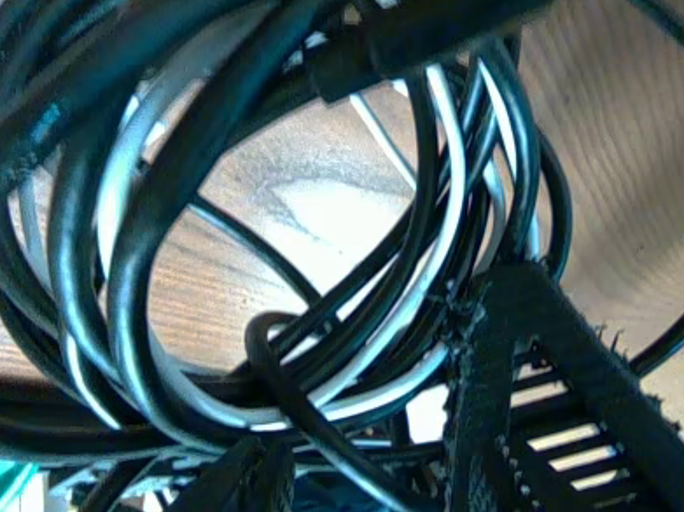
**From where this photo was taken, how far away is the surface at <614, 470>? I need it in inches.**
around 4.1 inches

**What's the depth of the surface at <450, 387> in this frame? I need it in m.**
around 0.113 meters

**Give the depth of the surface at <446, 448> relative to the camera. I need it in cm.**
around 11.2 centimeters

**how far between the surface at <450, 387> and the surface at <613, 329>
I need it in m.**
around 0.460 meters

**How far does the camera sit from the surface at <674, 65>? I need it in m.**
around 0.206 meters

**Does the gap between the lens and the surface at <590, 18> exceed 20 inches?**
no

